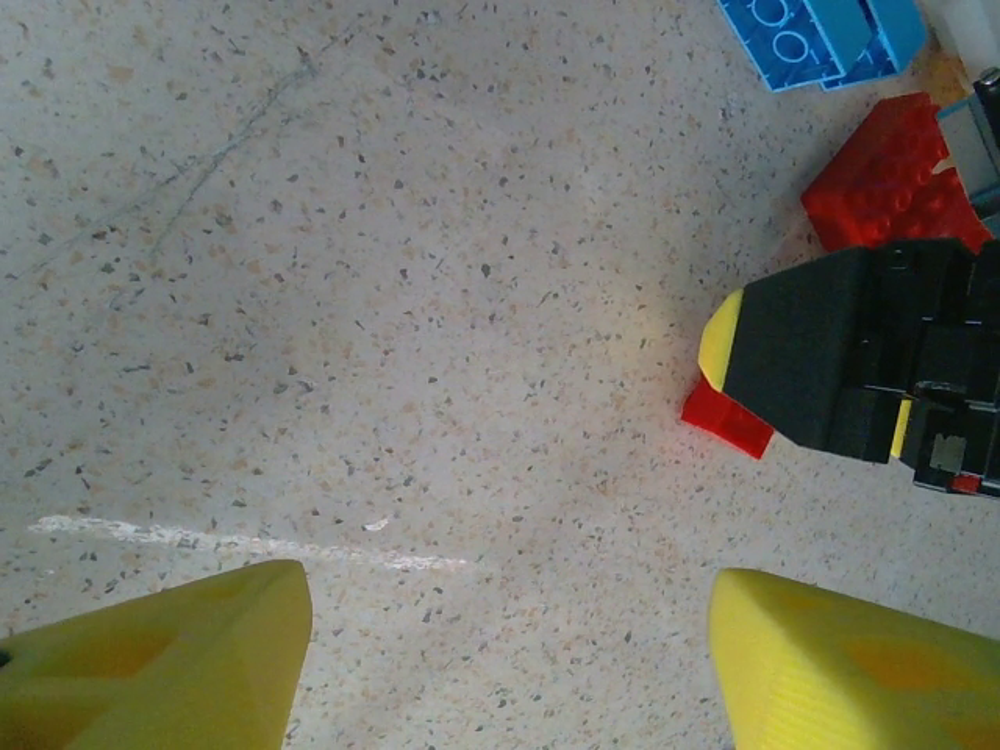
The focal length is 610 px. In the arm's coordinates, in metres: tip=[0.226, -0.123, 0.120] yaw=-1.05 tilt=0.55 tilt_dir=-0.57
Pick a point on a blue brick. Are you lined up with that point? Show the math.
Blue brick: pixel (813, 38)
Spot straight below the gripper: (338, 413)
Offset right in the picture ≈ 0.166 m
Offset up in the picture ≈ 0.123 m
Picture right, in the arm's axes = (cos(yaw), sin(yaw)) = (cos(-1.05), sin(-1.05)) = (0.498, -0.867)
Picture up, in the arm's axes = (-sin(yaw), cos(yaw)) = (0.867, 0.498)
Move = offset right * picture right + offset up * picture up = 0.166 * (0.498, -0.867) + 0.123 * (0.867, 0.498) = (0.189, -0.083) m
Goal = tip + move = (0.226, -0.123) + (0.189, -0.083) = (0.415, -0.206) m
Length of the move = sqrt(0.189^2 + (-0.083)^2) = 0.206 m
Lined up (within 0.02 m)? 0.206 >= 0.02, so no
